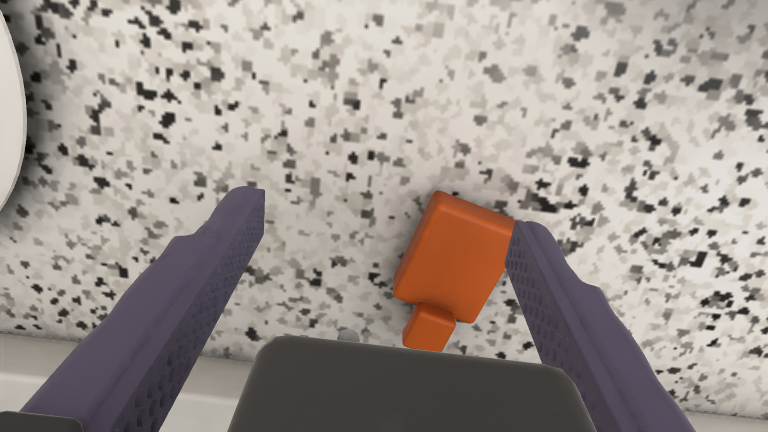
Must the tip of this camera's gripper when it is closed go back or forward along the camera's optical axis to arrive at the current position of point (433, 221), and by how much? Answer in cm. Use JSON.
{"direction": "forward", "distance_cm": 4.0}

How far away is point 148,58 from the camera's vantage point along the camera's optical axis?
20.1 centimetres

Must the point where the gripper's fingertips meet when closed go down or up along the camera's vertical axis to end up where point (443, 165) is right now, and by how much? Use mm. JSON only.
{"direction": "up", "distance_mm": 25}

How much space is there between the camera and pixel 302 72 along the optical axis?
0.20m

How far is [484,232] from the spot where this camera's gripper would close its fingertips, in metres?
0.06

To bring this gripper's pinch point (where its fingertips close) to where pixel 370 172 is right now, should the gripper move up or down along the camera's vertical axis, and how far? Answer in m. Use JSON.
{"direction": "up", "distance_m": 0.022}

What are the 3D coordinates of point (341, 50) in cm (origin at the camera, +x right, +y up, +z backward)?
(-1.7, 6.4, -19.8)

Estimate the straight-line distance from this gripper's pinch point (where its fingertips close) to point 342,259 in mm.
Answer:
73

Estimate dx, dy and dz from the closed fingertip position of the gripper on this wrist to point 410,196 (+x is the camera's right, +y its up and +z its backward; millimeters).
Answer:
(10, 12, -54)

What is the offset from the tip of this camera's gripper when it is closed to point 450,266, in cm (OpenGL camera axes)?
(2.7, -1.8, -4.8)

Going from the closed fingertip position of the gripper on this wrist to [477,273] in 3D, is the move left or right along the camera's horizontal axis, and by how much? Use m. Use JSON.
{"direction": "right", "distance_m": 0.039}

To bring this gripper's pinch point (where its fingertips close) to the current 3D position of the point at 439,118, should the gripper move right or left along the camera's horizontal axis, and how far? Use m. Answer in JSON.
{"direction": "right", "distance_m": 0.021}

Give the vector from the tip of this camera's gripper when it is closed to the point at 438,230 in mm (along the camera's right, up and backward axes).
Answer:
(21, -2, -41)

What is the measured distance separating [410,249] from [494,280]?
0.04 m

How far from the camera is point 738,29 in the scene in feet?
0.63

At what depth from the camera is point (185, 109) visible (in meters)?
0.21

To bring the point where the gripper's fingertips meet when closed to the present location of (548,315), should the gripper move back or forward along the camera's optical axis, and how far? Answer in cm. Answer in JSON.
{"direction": "back", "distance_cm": 4.3}

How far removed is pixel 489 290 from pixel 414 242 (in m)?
0.04

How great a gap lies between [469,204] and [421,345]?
0.07m

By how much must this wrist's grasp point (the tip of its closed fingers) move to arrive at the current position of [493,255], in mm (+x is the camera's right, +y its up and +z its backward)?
(45, -13, -45)
